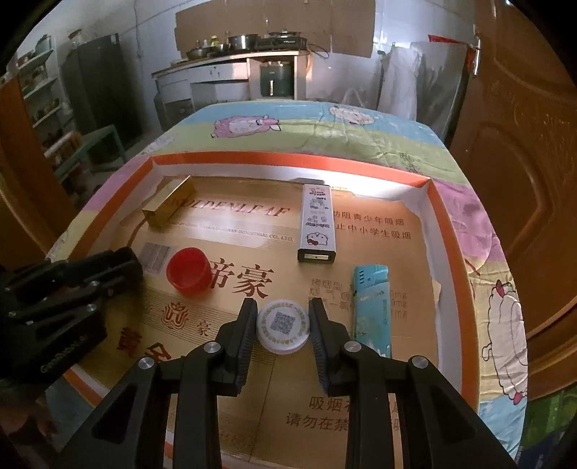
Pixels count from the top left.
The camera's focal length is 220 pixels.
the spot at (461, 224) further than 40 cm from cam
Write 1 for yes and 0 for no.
0
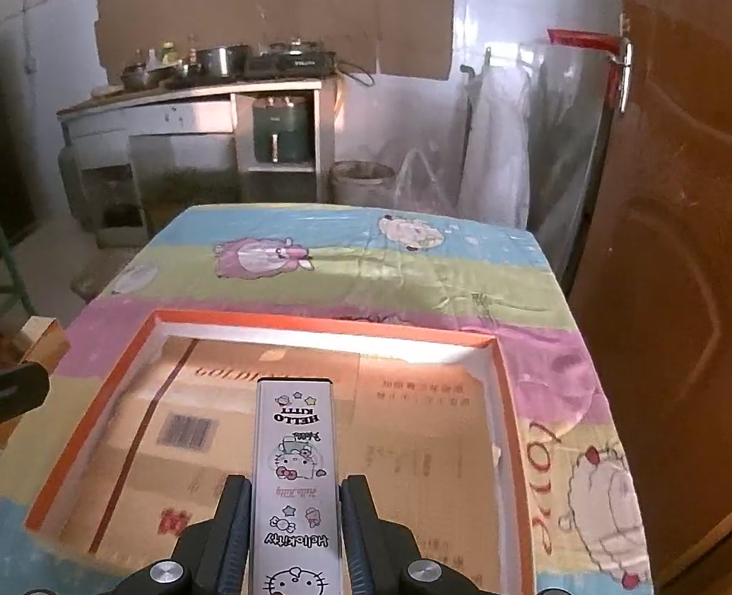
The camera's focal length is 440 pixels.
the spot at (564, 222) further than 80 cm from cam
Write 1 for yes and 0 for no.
1
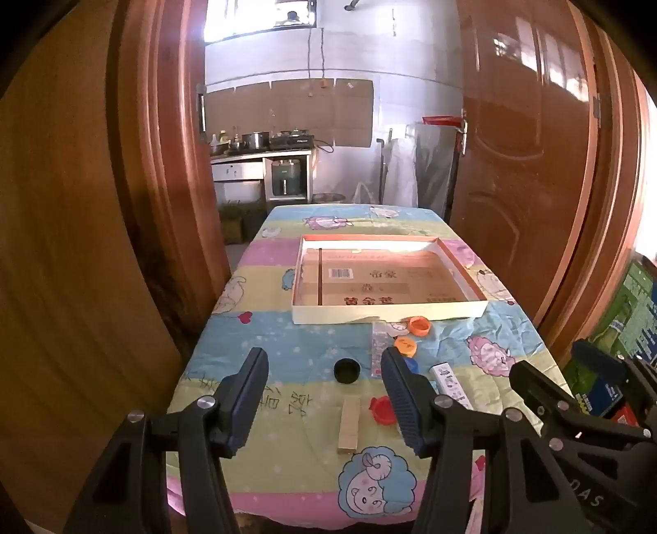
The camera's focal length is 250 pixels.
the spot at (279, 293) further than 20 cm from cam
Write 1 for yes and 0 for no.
1
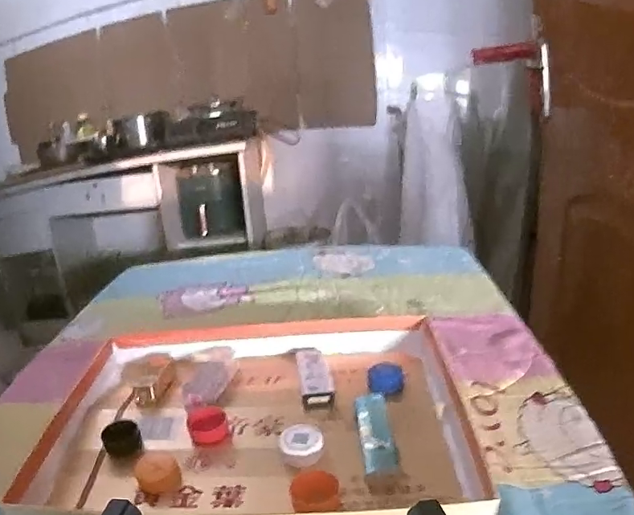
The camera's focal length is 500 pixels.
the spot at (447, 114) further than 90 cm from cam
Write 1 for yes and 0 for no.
1
